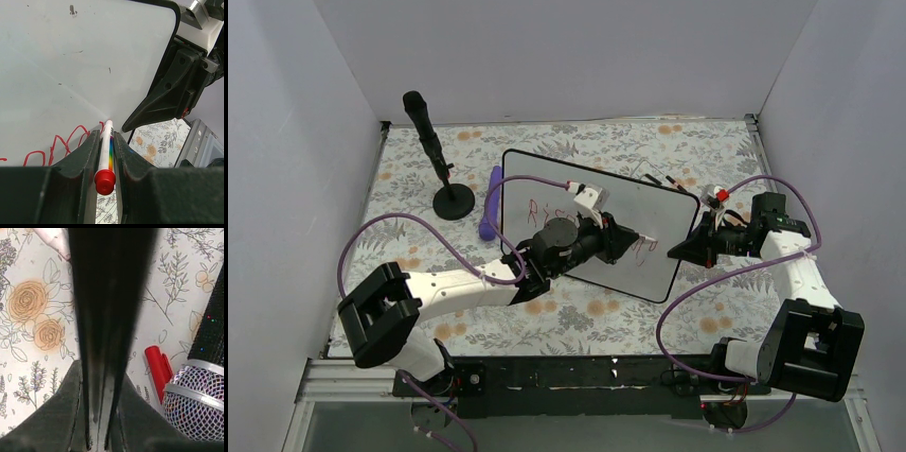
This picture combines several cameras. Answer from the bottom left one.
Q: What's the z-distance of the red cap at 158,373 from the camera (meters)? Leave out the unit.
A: 0.280
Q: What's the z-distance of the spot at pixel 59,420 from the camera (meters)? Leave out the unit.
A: 0.091
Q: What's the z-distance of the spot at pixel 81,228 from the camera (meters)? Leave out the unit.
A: 0.043
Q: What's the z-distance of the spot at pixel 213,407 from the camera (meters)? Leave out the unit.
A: 0.223
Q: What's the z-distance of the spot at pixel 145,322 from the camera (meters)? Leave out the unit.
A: 0.305
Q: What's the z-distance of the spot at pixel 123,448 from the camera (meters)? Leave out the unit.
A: 0.076
